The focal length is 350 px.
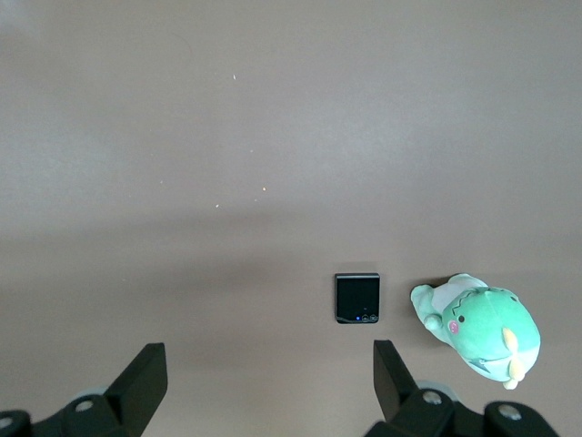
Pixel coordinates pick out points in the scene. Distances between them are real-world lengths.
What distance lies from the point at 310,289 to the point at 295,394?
0.195 m

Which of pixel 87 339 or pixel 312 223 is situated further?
pixel 87 339

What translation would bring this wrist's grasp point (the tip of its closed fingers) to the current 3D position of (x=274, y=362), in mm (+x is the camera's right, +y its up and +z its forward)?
(-22, -187, 443)

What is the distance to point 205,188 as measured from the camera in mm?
567

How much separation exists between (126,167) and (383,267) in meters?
0.447

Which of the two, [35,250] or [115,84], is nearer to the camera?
[115,84]

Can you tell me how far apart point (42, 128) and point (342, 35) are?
495 mm

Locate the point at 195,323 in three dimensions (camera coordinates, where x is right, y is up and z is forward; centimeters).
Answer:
(-16.6, -17.7, 60.0)

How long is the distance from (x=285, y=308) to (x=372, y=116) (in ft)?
1.117

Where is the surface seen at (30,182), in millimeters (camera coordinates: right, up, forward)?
(-431, 61, 571)

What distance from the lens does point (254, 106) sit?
1.788 ft

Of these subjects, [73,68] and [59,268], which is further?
[59,268]

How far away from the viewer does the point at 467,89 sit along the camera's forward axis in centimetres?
53.3

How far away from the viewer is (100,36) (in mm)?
534

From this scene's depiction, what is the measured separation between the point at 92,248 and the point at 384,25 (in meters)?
0.585

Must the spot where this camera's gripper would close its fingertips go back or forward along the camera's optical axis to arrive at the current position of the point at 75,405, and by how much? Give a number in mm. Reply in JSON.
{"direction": "back", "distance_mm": 61}

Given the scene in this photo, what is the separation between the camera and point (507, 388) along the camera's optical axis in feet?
1.390

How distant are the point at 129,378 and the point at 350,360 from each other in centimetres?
54.0

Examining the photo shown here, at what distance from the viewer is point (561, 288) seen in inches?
22.61

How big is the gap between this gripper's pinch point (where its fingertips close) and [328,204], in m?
0.416

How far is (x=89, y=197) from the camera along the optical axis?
0.573 metres

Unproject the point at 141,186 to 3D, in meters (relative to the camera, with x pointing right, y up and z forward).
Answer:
(-0.246, 0.055, 0.568)

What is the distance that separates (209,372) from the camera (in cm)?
61.2

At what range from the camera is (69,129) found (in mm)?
557

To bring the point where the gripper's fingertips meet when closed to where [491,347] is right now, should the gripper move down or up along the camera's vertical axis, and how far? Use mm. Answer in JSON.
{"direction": "down", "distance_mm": 87}
